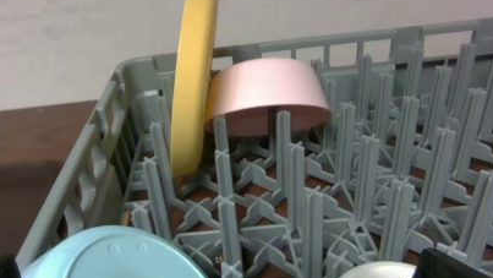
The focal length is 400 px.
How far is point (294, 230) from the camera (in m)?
0.305
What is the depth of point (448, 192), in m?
0.323
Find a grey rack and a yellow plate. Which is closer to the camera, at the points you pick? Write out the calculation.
Grey rack: pixel (491, 129), depth ~ 38.7 cm
Yellow plate: pixel (201, 10), depth ~ 27.8 cm
Comparison: 27.8 < 38.7
Closer to the camera: yellow plate
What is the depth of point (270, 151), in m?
0.398
